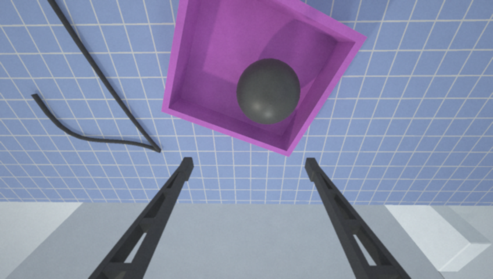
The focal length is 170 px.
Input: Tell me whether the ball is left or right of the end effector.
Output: It's right for the ball.
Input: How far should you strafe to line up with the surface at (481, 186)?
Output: Approximately 39.5 centimetres to the right.
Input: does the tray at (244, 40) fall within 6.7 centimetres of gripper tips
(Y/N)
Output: N
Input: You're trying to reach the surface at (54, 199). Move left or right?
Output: Left, I think.
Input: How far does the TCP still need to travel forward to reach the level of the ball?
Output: 6.0 centimetres from the fingertips.
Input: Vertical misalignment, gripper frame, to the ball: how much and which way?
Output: Should be 3.1 centimetres up.
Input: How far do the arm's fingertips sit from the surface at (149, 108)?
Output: It's 18.6 centimetres.
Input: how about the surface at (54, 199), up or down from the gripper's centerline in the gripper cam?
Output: Move down in the image.
